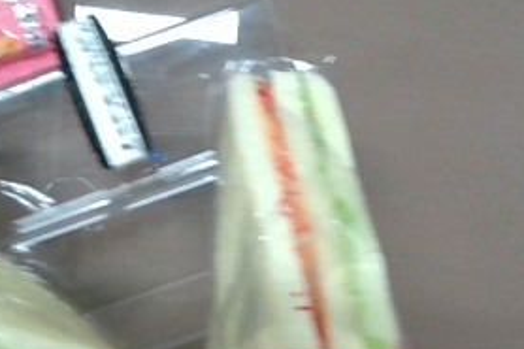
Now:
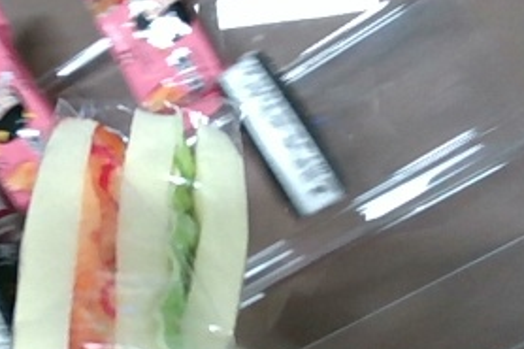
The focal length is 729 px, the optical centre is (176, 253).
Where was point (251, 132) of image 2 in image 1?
[76, 87]
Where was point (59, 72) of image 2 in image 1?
out of view
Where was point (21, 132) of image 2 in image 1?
out of view
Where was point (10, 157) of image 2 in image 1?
out of view
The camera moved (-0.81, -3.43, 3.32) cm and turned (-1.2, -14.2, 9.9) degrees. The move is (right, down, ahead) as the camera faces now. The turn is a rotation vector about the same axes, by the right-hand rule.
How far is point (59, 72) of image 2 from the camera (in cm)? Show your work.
In image 1: out of view, so can't triangulate
Estimated depth ≈ 47.8 cm
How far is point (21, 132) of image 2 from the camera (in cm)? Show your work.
In image 1: out of view, so can't triangulate
Estimated depth ≈ 42.2 cm
